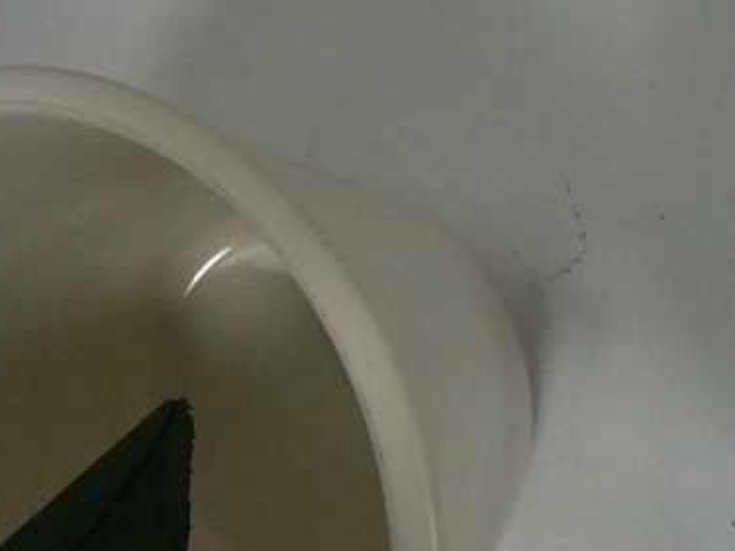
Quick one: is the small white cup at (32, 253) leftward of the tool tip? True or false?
true

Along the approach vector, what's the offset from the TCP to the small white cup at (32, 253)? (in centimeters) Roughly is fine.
That'd be 3 cm.

